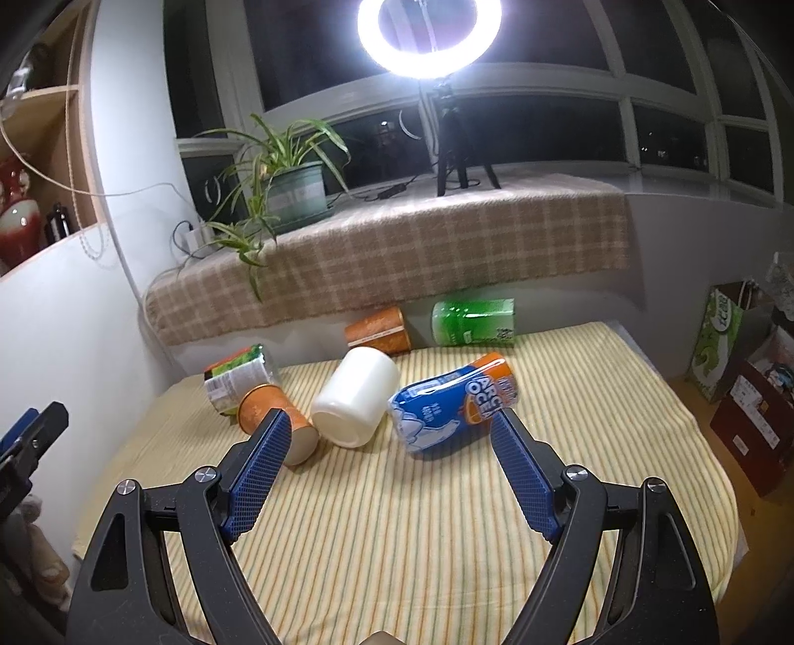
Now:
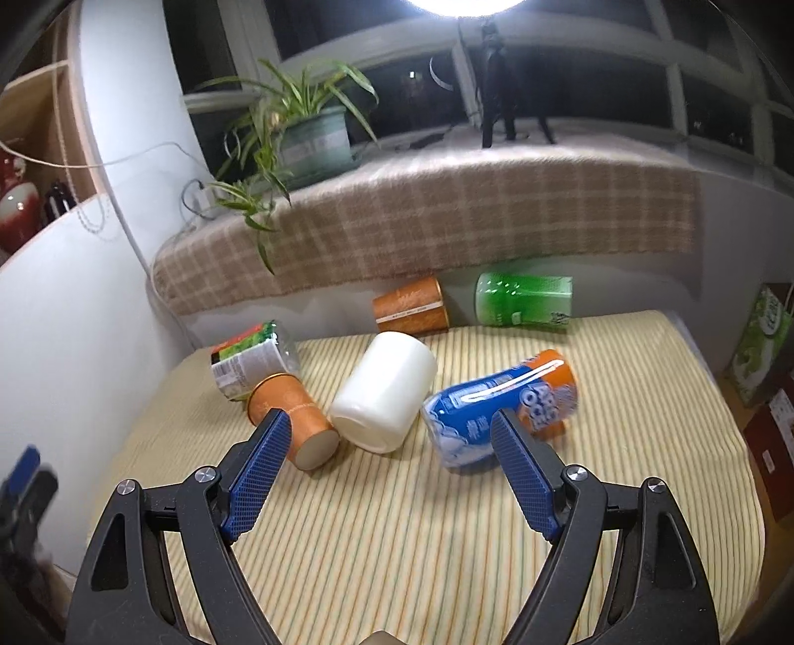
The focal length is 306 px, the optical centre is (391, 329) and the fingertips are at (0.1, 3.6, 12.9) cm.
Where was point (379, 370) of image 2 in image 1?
[353, 375]
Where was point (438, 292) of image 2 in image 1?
[400, 319]
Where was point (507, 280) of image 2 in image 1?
[459, 305]
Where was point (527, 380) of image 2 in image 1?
[472, 375]
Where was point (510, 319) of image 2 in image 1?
[462, 338]
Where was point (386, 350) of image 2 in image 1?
[359, 358]
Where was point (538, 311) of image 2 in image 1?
[486, 329]
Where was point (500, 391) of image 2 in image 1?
[450, 385]
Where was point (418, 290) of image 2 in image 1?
[382, 317]
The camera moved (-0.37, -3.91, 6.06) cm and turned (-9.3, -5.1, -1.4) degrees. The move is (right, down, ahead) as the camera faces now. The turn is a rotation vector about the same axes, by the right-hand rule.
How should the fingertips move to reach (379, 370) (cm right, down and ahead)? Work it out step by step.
In image 1: (353, 375)
Lens distortion: small
With the camera's turn undone = (353, 375) rotated by (9.3, 5.1, 1.4) degrees = (380, 324)
Disparity in y = 324 - 370 = -46 px
Pixels from centre = 324 - 329 = -5 px
Depth = (focal length * move down - pixels from centre * move ahead) / disparity = (306 * (-3.91) - (-5) * 6.06) / (-46) = (-1196.46 - (-30.3)) / (-46) = -1166.16 / (-46) = 25.4 cm
Right of the camera = (x - centre x) * depth / focal length = (379 - 391) * 25.4 / 306 = -1.0 cm
Down from the camera = (y - centre y) * depth / focal length = (370 - 329) * 25.4 / 306 = 3.4 cm
Offset = (right, down, depth) - fingertips = (-1.0, 3.4, 25.4) - (0.1, 3.6, 12.9) = (-1.1, -0.2, 12.5) cm
Between the fingers? no
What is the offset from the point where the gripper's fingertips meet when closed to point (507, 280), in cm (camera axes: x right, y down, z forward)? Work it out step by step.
In image 1: (459, 305)
Lens distortion: too large to triangulate
Estimated depth ≈ 33.4 cm
Right of the camera ≈ 13.5 cm
Down from the camera ≈ -5.8 cm
Offset = (right, down, depth) - fingertips = (13.5, -5.8, 33.4) - (0.1, 3.6, 12.9) = (13.4, -9.4, 20.5) cm
Between the fingers? no
